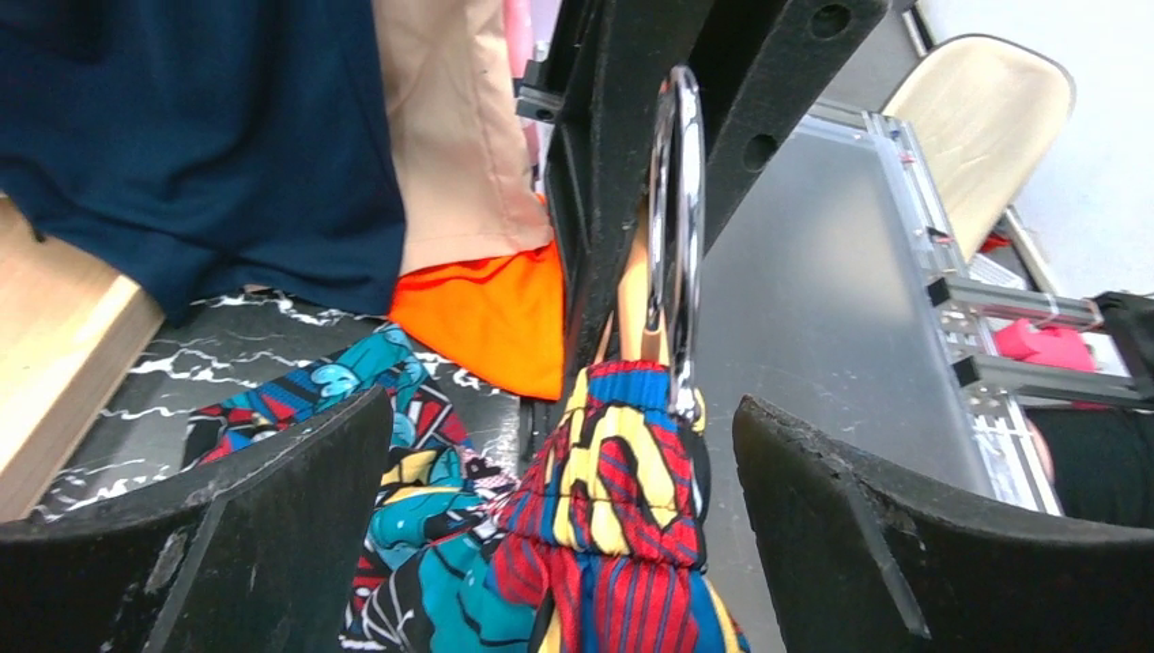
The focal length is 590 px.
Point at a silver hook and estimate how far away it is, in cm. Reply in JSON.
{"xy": [683, 325], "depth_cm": 12.4}
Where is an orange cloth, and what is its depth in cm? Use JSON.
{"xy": [478, 309], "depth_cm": 52.0}
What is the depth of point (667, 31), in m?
0.128
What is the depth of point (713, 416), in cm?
55.7
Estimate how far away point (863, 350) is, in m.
0.656
